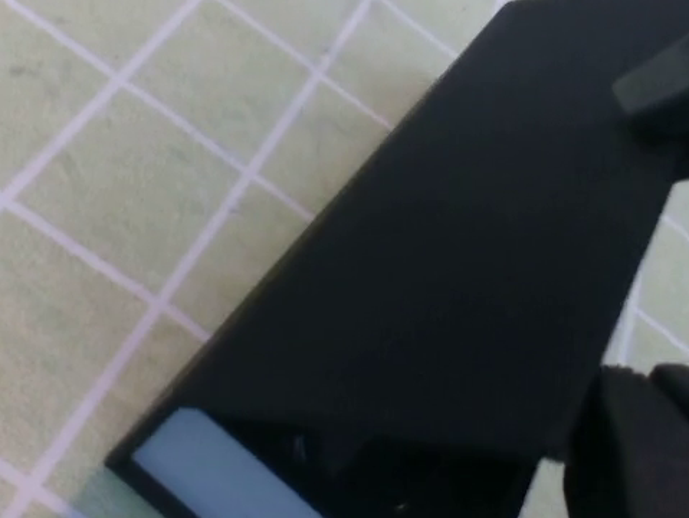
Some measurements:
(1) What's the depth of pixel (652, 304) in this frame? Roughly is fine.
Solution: 29 centimeters from the camera.
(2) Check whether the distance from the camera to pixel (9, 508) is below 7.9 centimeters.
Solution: No
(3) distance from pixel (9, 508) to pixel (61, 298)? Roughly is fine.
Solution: roughly 4 centimeters
